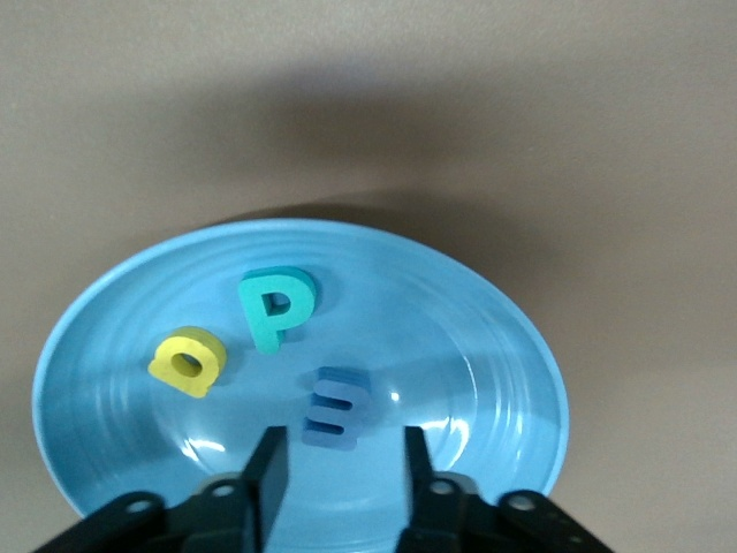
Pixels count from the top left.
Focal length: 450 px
the spot at (289, 298) depth: 0.153 metres.
camera range to the spot at (375, 379): 0.180 metres.
Euclidean distance the spot at (289, 298) to the blue plate at (484, 345): 0.074 metres.
the spot at (397, 39) vs the spot at (700, 287) closest: The spot at (397, 39).
